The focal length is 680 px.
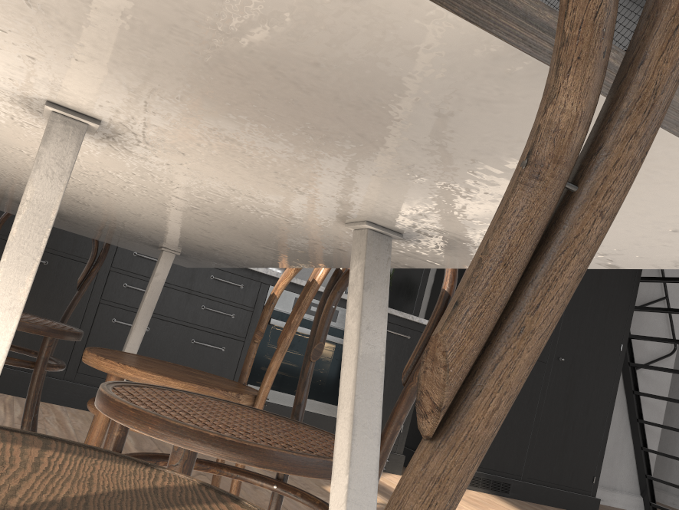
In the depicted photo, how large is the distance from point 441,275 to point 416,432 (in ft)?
3.67

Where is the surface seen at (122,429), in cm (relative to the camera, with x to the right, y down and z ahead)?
(-35, 28, 110)

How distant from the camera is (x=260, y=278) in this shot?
3.78 meters

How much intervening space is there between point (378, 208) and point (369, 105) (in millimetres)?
295

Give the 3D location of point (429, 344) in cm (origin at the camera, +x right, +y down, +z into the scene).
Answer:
(4, 4, 27)

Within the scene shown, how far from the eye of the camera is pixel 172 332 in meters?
3.56

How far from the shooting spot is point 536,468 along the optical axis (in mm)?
4615

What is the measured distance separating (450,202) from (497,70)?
28cm

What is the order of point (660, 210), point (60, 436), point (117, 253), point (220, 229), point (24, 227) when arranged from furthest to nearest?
point (117, 253) > point (60, 436) > point (220, 229) > point (24, 227) > point (660, 210)

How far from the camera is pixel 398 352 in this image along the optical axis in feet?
13.6

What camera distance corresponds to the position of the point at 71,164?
697 millimetres

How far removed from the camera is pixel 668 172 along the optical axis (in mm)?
434

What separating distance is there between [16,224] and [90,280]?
1683 mm

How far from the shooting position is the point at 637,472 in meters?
5.88

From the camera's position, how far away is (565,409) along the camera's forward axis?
4732mm

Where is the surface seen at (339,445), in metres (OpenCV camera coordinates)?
(0.00, 0.20, 0.73)

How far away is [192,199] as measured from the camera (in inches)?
39.3

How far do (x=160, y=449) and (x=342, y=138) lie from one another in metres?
2.69

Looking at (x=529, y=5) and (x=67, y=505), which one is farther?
(x=67, y=505)

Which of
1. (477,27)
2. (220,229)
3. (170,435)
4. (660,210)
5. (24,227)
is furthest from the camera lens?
(220,229)

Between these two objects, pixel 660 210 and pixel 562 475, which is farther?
pixel 562 475

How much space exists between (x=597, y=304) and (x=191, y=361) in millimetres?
2929

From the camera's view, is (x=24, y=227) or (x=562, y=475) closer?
(x=24, y=227)
